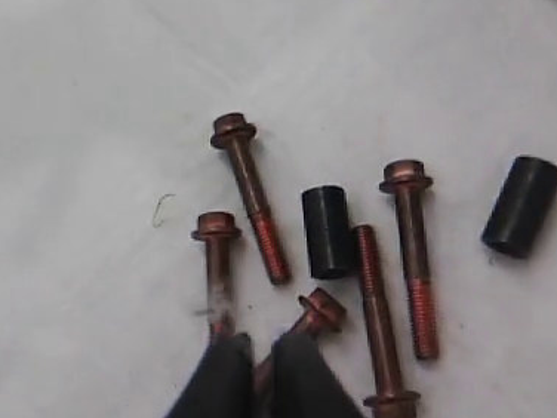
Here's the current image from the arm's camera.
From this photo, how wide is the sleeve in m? Somewhere near 0.018 m.
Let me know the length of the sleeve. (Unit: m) It comes to about 0.037 m.
